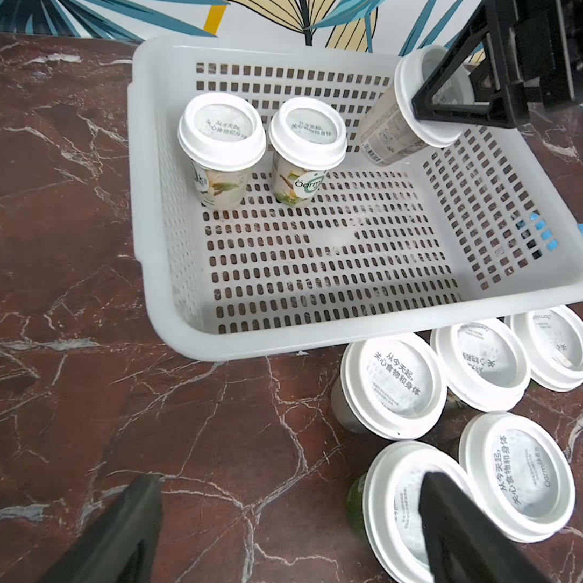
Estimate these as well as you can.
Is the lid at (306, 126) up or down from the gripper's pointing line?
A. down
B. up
B
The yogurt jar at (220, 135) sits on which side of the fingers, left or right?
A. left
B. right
A
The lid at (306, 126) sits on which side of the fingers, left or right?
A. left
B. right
B
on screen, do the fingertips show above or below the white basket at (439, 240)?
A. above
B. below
B
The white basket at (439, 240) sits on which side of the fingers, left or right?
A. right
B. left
A
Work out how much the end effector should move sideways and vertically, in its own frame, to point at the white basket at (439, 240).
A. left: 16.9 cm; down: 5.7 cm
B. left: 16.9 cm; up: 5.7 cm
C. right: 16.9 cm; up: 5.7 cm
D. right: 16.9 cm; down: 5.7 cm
D
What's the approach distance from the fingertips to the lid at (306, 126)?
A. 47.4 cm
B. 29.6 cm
B
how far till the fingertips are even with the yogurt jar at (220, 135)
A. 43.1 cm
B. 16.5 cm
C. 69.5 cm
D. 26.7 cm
D
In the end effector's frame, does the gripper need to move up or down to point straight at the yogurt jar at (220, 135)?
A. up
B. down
A
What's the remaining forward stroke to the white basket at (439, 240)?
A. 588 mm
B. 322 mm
B
